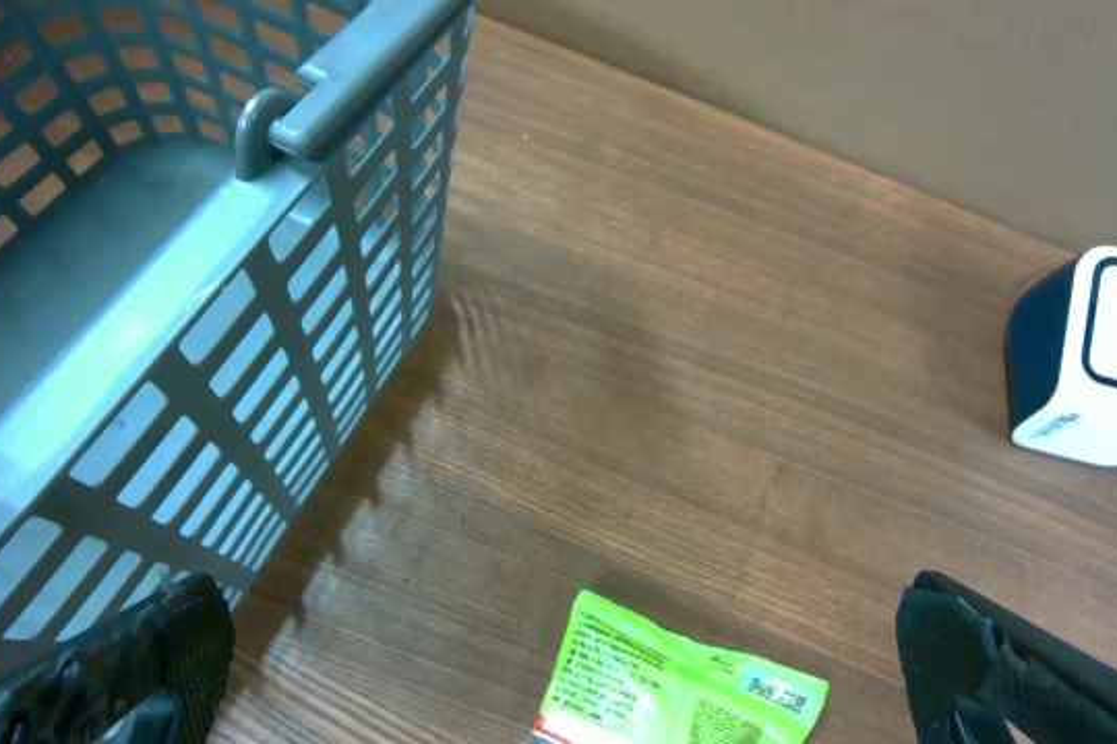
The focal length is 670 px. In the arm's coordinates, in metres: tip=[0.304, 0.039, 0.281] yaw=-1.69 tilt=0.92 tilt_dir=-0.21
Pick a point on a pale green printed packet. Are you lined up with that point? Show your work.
Pale green printed packet: pixel (646, 689)
Where the gripper would land if lowered straight down: (494, 679)
Offset right in the image ~ 0.076 m
Offset up in the image ~ -0.004 m
Image right, in the arm's axes = (cos(yaw), sin(yaw)) = (cos(-1.69), sin(-1.69)) = (-0.119, -0.993)
Image up, in the arm's axes = (-sin(yaw), cos(yaw)) = (0.993, -0.119)
Move = offset right * image right + offset up * image up = 0.076 * (-0.119, -0.993) + (-0.004) * (0.993, -0.119) = (-0.013, -0.075) m
New position = tip + move = (0.304, 0.039) + (-0.013, -0.075) = (0.291, -0.036) m
Length of the move = sqrt((-0.013)**2 + (-0.075)**2) = 0.076 m
Lined up (within 0.02 m)? 0.076 >= 0.02, so no
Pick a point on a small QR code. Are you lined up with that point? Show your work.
Small QR code: pixel (766, 689)
Where the gripper would land if lowered straight down: (494, 679)
Offset right in the image ~ 0.142 m
Offset up in the image ~ -0.003 m
Image right, in the arm's axes = (cos(yaw), sin(yaw)) = (cos(-1.69), sin(-1.69)) = (-0.119, -0.993)
Image up, in the arm's axes = (-sin(yaw), cos(yaw)) = (0.993, -0.119)
Move = offset right * image right + offset up * image up = 0.142 * (-0.119, -0.993) + (-0.003) * (0.993, -0.119) = (-0.020, -0.141) m
New position = tip + move = (0.304, 0.039) + (-0.020, -0.141) = (0.284, -0.102) m
Length of the move = sqrt((-0.020)**2 + (-0.141)**2) = 0.142 m
Lined up (within 0.02 m)? 0.142 >= 0.02, so no
